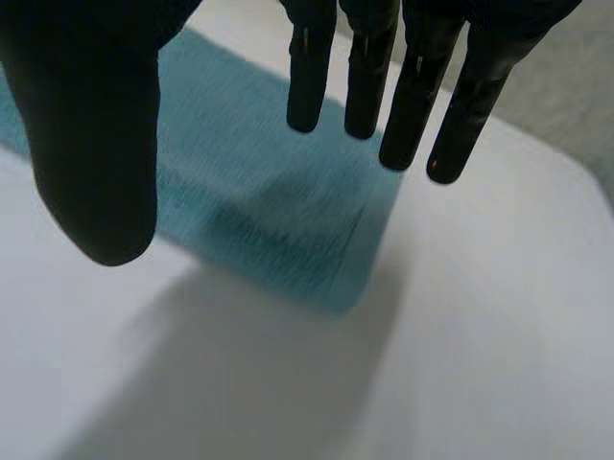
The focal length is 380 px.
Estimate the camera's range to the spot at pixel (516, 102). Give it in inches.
21.8 in
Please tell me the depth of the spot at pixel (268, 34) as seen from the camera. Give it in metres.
0.515 m
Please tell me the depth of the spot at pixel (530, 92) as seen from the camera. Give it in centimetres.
54.2 cm
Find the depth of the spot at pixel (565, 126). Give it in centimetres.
54.6 cm
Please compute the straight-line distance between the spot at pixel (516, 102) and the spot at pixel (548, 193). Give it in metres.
0.167 m
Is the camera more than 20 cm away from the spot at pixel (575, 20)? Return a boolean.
true
